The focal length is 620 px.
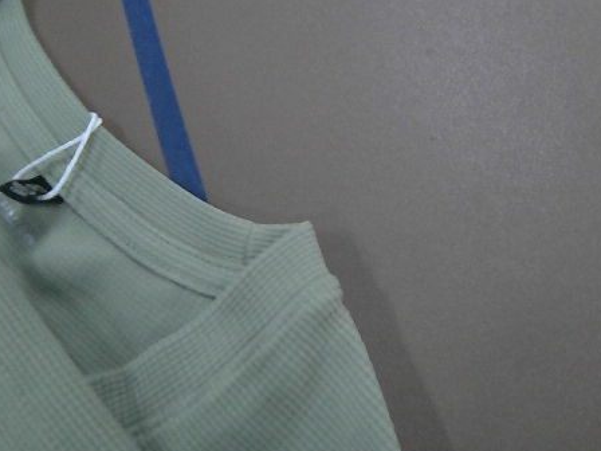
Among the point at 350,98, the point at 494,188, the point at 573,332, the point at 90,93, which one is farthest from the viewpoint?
the point at 90,93

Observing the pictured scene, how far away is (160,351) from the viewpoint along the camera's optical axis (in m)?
0.18

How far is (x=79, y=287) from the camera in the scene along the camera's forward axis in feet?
0.66

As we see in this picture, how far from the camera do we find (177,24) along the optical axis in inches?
9.14

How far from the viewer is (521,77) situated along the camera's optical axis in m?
0.19

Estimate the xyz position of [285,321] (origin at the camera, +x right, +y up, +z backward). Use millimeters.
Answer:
(-4, -26, -171)

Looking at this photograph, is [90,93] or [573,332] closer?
[573,332]

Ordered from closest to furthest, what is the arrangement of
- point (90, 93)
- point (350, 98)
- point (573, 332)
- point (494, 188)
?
point (573, 332) < point (494, 188) < point (350, 98) < point (90, 93)

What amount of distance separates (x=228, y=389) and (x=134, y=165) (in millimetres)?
84

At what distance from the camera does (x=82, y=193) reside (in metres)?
0.21

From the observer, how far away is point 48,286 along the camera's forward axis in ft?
0.67

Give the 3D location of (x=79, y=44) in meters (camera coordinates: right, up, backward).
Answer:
(-0.082, 0.067, -0.239)

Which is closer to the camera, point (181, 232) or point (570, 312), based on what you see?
point (570, 312)

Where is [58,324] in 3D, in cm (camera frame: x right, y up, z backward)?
(-7.5, -3.1, -20.1)

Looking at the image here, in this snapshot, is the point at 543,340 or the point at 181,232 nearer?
the point at 543,340

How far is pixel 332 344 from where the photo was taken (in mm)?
166

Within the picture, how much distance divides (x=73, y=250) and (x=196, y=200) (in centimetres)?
4.3

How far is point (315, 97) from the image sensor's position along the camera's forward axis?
0.679ft

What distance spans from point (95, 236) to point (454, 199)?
0.11 metres

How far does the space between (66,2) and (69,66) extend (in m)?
0.03

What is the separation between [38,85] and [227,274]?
108 millimetres

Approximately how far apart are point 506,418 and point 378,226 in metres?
0.06

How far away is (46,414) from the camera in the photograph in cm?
18.0
